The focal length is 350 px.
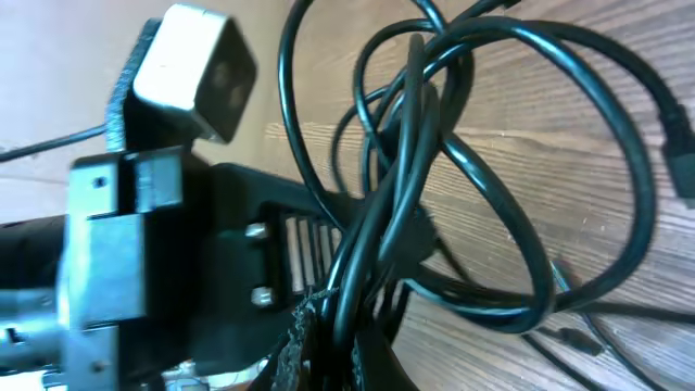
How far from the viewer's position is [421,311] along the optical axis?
0.381m

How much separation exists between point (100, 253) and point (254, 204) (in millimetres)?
43

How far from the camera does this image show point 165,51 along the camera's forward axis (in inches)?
4.99

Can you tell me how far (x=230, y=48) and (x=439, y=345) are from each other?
1.100 ft

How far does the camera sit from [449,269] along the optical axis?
35.8 centimetres

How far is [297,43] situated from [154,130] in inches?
28.67

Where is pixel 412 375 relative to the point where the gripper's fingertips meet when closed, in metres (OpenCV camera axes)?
(0.074, 0.163, 0.288)

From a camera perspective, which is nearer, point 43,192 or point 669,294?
point 669,294

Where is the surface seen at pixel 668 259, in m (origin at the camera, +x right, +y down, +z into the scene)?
(0.202, 0.041, 0.218)

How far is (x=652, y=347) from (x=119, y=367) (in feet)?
0.942

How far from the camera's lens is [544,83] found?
29.9 cm

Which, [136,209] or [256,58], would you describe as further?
[256,58]

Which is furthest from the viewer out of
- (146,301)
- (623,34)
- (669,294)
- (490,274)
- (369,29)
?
(369,29)

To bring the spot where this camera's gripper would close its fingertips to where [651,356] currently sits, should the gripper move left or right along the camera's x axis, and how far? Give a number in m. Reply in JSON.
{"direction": "right", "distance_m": 0.192}

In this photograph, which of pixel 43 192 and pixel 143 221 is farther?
pixel 43 192

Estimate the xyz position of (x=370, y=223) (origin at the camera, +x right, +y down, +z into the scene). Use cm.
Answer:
(0.6, 0.7, 8.6)

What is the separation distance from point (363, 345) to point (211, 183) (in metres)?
0.072

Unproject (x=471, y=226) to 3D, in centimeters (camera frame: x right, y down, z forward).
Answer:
(12.4, 3.2, 34.2)

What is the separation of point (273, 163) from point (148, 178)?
72.9 centimetres

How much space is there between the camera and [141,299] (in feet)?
0.278

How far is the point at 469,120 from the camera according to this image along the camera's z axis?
360mm

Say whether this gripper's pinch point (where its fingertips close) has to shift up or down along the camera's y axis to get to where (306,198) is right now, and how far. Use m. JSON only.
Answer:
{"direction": "up", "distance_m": 0.033}

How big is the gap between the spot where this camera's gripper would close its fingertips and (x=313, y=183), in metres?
0.048

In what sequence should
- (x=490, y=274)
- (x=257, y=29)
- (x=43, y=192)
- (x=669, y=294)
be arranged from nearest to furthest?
(x=669, y=294) → (x=490, y=274) → (x=43, y=192) → (x=257, y=29)

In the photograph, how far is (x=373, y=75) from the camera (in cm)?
51.7

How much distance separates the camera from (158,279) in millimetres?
90

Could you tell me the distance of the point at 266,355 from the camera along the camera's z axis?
103mm
